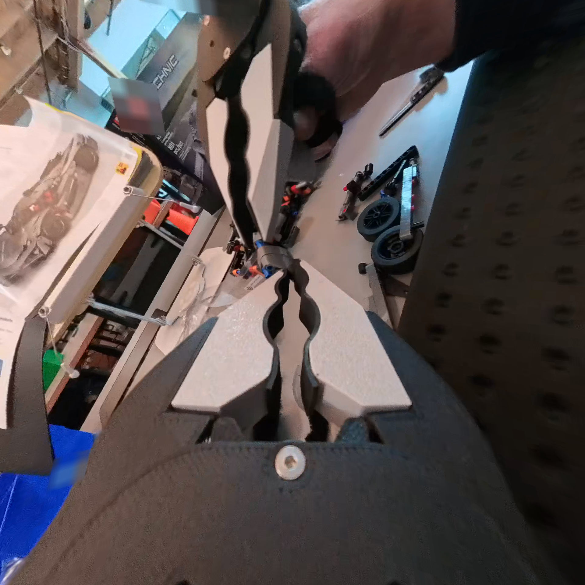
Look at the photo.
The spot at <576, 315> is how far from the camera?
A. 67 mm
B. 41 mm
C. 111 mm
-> C.
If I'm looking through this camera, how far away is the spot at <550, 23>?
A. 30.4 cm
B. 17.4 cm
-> B.
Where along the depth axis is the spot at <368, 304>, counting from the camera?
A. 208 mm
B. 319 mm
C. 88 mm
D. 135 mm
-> A.
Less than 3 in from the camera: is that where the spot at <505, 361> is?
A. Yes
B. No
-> B.
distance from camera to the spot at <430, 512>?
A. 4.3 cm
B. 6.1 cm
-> A.
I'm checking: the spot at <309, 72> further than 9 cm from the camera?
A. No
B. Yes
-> B.
